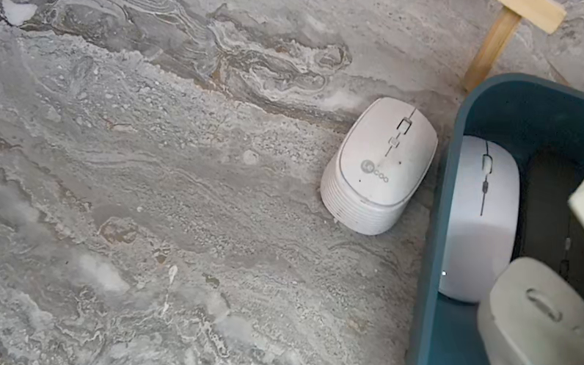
depth of the spot at pixel (44, 140) - 332 millimeters
estimated depth of the spot at pixel (206, 133) - 341 millimeters
the spot at pixel (22, 23) camera range - 358 millimeters
the spot at pixel (226, 62) distance from the spot at pixel (206, 133) - 52 millimeters
the spot at pixel (213, 164) range from camera - 334 millimeters
the spot at pixel (127, 15) depth estimate - 365 millimeters
